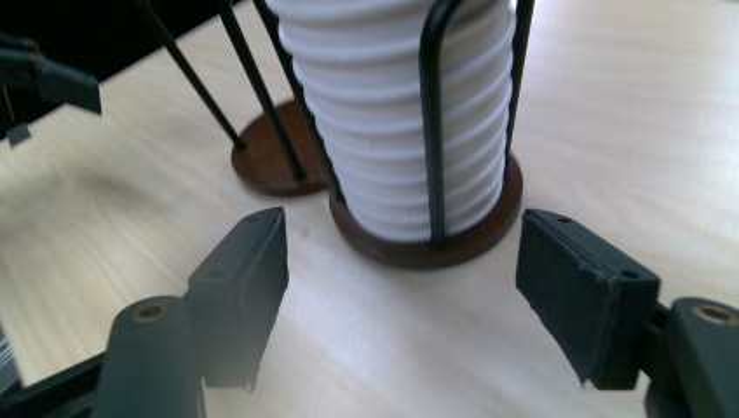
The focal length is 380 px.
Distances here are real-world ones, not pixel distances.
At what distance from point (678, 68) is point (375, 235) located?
0.23 metres

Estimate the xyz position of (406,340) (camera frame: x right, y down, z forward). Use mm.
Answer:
(17, 59, 168)

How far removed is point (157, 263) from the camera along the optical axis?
0.767 ft

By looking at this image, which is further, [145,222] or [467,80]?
[145,222]

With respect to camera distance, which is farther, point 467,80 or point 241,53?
point 241,53

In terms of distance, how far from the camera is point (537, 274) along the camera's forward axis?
92mm

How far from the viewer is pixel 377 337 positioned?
0.17 metres

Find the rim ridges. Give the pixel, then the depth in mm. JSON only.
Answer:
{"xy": [401, 131], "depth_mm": 137}

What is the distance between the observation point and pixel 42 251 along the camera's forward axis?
270 mm

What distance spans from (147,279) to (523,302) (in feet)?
0.69

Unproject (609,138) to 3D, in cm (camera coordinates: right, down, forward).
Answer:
(14.2, -4.1, 22.1)

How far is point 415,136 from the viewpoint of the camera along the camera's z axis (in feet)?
0.46

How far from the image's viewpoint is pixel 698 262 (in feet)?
0.54

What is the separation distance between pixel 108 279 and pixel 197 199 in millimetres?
73

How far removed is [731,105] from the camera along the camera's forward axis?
216 mm

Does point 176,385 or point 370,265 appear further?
point 370,265

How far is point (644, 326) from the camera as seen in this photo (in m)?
0.07

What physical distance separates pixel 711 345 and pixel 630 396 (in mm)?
100
